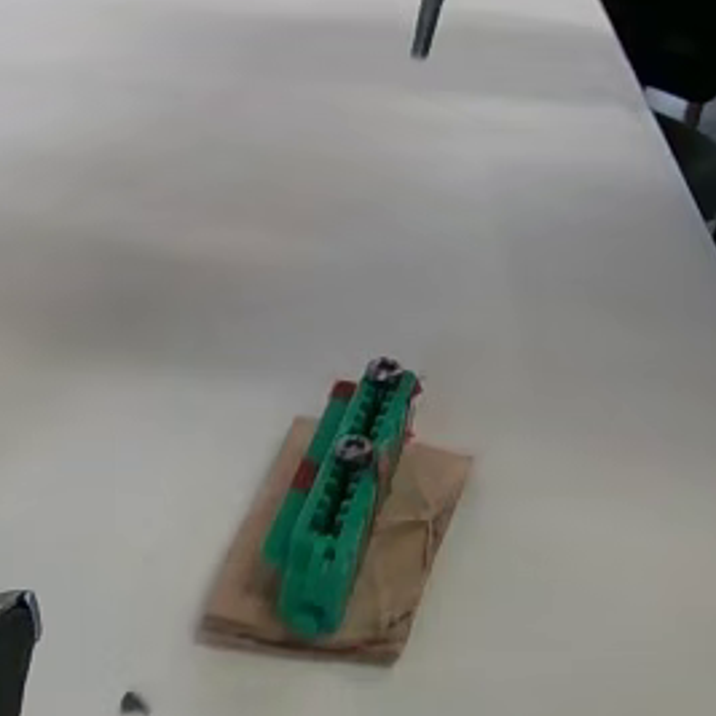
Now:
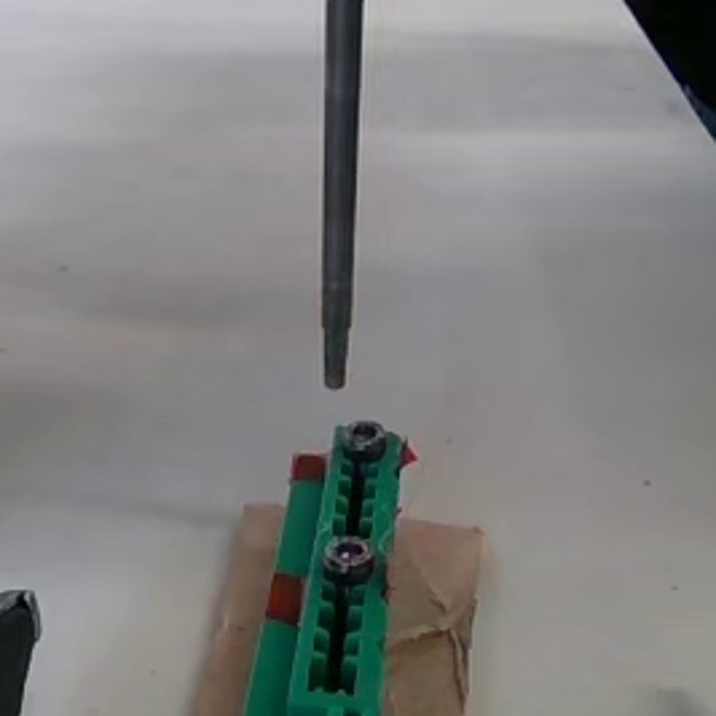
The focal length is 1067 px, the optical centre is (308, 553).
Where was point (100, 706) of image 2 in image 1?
[157, 553]
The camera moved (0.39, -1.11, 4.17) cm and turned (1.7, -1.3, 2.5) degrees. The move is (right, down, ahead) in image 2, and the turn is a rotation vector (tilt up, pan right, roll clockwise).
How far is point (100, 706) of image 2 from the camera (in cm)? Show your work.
In image 1: (157, 553)
Lens distortion: small
With the camera's turn undone = (157, 553) rotated by (-1.7, 1.3, -2.5) degrees = (182, 591)
Parallax in y = 591 − 706 = -115 px
Pixels from centre = 591 − 553 = 38 px
Depth = (focal length × move down − pixels from centre × move ahead) ÷ parallax = (1067 × (-1.11) − 38 × 4.17) ÷ (-115) = (-1184.37 − 158.46) ÷ (-115) = -1342.83 ÷ (-115) = 11.7 cm
